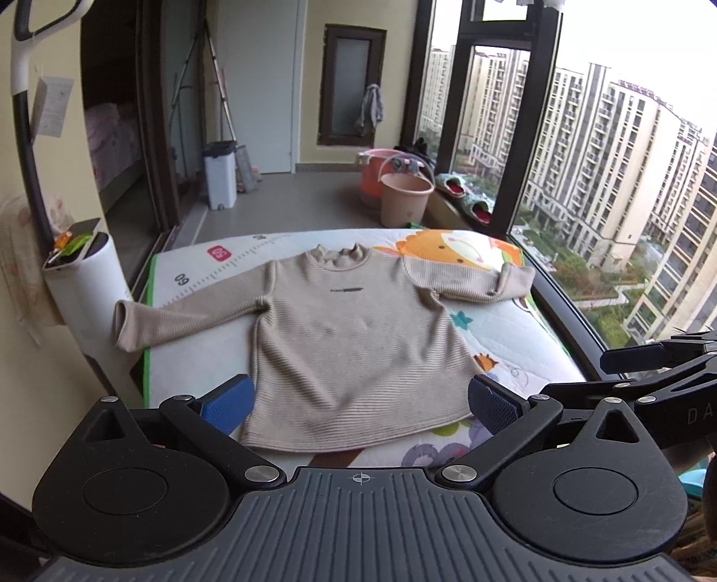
The spot at (513, 118) is less than 2600mm from camera, true?
yes
Depth-wise, which is further back, the spot at (261, 448) or the spot at (271, 483)?
the spot at (261, 448)
Roughly how far is the spot at (271, 483) from the spot at (159, 236) in the actual scene, in millimeters?
1869mm
Find the depth of the spot at (262, 353). Measure in millimeters.
464mm
How much further from the camera does the spot at (159, 236) appear to be than the spot at (426, 295), in millimeters?
960mm
